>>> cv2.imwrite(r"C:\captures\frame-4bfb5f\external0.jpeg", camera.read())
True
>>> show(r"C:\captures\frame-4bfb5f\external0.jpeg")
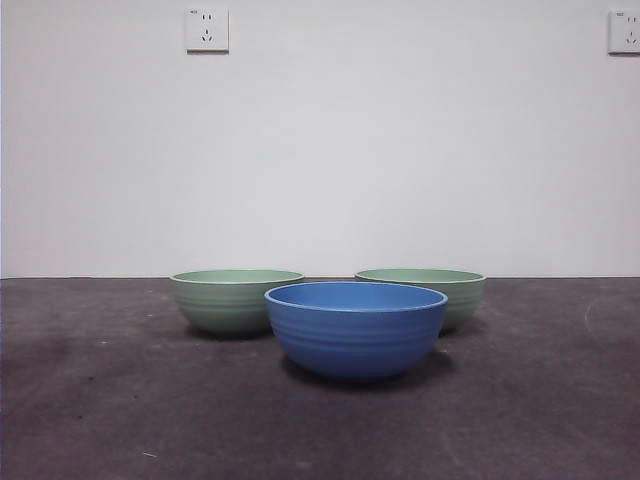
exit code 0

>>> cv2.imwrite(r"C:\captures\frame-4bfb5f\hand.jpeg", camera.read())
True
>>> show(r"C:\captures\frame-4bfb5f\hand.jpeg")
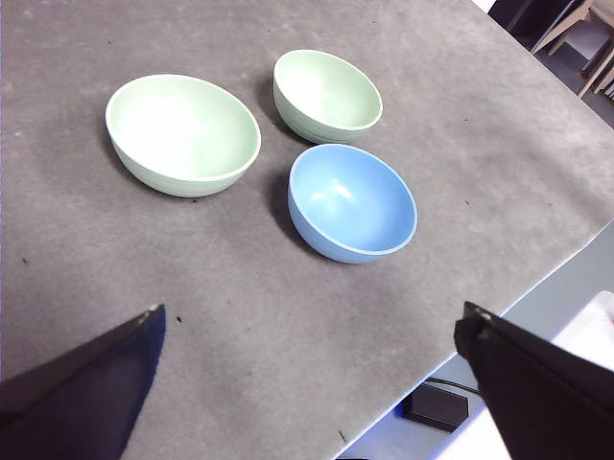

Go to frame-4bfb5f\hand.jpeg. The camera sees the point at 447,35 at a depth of eighty-five centimetres.
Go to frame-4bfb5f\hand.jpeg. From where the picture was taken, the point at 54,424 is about eight centimetres away.
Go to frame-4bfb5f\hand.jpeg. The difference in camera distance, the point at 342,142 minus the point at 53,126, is eleven centimetres.
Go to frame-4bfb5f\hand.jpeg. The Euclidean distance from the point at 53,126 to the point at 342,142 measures thirty centimetres.
